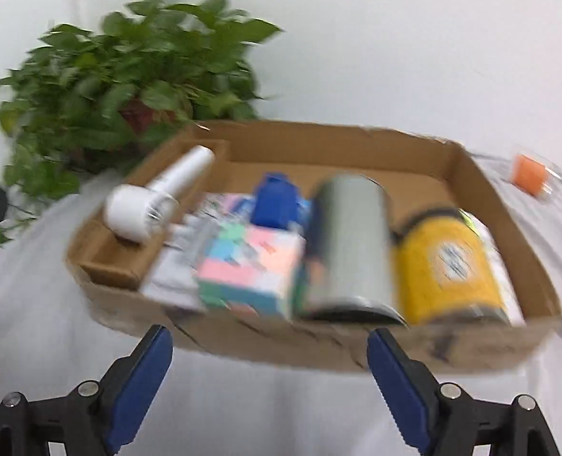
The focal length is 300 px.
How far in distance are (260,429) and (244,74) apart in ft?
1.672

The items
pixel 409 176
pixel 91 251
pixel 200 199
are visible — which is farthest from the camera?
pixel 409 176

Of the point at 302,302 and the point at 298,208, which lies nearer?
the point at 302,302

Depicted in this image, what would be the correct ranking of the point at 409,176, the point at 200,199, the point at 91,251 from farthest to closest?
the point at 409,176 → the point at 200,199 → the point at 91,251

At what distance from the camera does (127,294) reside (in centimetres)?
18.2

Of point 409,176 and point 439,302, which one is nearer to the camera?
point 439,302

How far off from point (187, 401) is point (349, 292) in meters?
0.143

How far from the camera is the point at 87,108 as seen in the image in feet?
1.321

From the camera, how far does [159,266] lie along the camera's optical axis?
0.218 m

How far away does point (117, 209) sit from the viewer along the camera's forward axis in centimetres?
24.3

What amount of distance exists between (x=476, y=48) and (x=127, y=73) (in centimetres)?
64.5

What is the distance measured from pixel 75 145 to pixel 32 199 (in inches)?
5.62

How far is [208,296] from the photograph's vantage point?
0.173m

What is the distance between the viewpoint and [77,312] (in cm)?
24.3

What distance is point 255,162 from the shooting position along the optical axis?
0.476 m

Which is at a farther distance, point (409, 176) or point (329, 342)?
point (409, 176)

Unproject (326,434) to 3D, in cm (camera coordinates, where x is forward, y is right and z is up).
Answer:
(16.5, 3.4, -14.2)

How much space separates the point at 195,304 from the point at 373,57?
542mm

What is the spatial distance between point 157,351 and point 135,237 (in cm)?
18.4

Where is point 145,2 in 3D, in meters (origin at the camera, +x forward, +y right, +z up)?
(0.336, -0.212, 0.375)

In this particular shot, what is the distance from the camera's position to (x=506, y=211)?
249 millimetres

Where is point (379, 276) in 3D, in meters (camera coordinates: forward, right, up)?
(0.176, 0.062, -0.030)

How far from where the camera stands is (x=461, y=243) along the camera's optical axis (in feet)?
0.606
